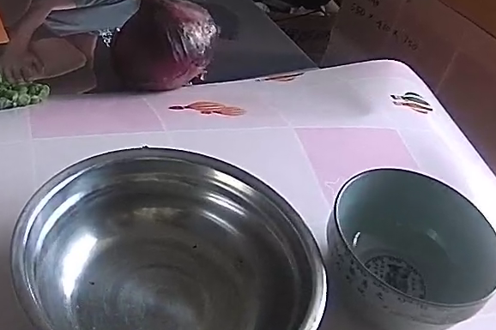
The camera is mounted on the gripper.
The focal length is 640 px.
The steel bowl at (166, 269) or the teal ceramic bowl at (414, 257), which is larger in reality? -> steel bowl
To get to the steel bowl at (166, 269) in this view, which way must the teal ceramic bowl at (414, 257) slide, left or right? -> left
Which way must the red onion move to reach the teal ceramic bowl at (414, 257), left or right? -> right
